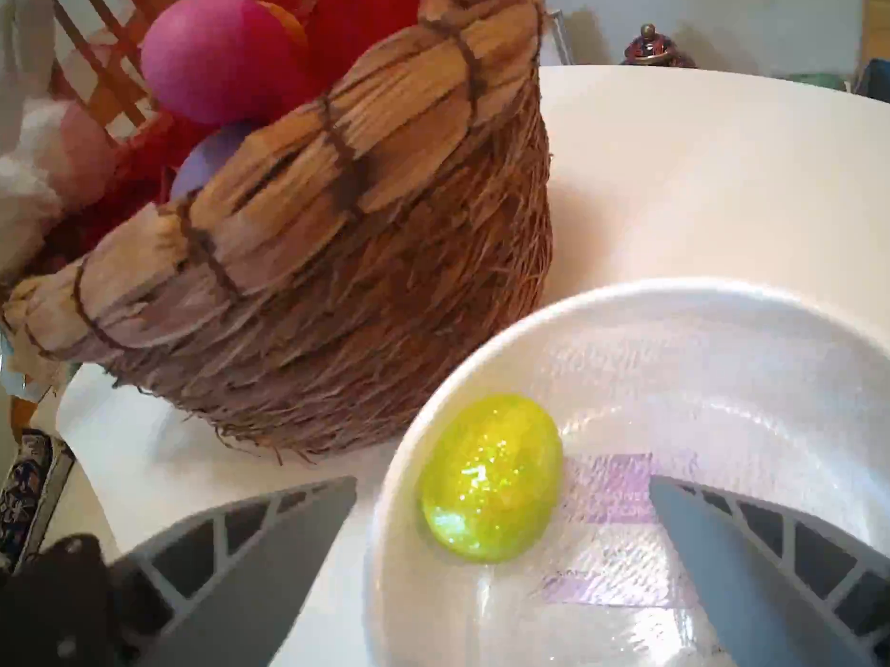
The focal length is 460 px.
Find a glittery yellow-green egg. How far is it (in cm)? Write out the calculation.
Pixel: (492, 478)
Edge pixels: (456, 554), (533, 400)
Size in the image = √((533 - 456)² + (554 - 400)²) = 172 px
Actual size ≈ 4.3 cm
Distance = focal length × actual size / size in the image = 460 × 4.3 / 172 = 11.5 cm
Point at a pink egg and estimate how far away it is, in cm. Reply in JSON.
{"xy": [218, 55], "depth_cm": 11.1}
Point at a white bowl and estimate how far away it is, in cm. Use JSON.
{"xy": [826, 352], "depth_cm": 10.9}
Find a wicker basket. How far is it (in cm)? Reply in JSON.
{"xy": [323, 259], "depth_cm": 11.7}
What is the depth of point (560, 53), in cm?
117.6
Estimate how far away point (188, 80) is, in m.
0.11
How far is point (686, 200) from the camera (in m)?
0.23
